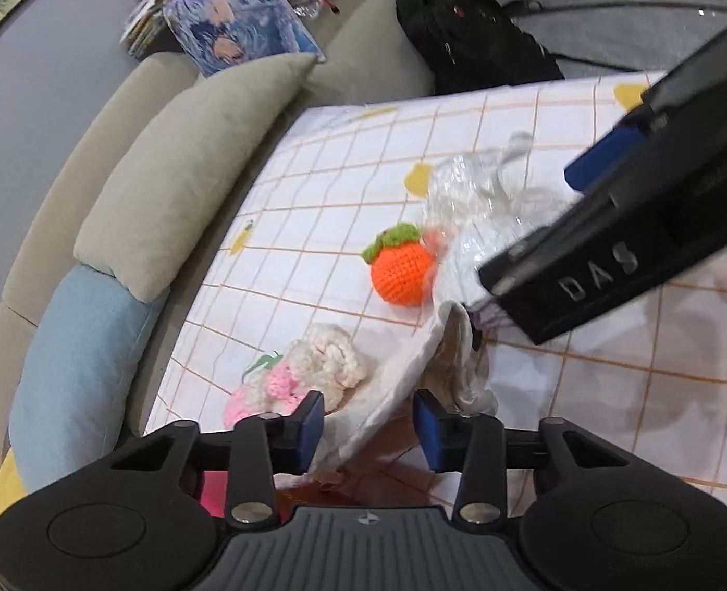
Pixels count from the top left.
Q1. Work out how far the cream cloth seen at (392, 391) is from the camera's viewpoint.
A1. It's 13.5 centimetres away.

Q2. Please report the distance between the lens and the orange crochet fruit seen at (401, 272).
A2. Depth: 22.3 centimetres.

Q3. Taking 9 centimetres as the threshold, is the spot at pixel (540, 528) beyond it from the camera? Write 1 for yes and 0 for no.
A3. 0

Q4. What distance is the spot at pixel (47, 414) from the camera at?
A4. Estimated at 40.4 centimetres.

